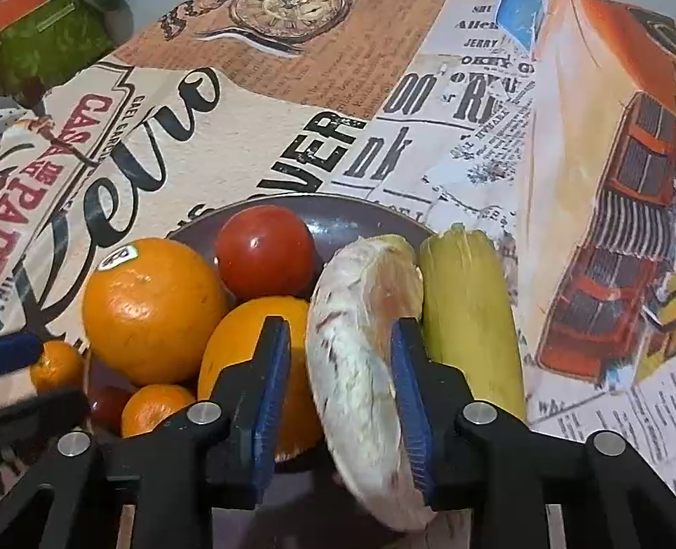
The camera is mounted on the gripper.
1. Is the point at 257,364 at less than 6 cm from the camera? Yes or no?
no
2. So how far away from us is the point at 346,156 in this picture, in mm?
Approximately 293 mm.
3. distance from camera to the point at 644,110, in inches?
10.1 in.
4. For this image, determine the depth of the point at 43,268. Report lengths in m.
Roughly 0.252 m.
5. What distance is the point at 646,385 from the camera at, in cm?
Roughly 16.4 cm.
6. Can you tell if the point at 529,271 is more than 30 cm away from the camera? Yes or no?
no
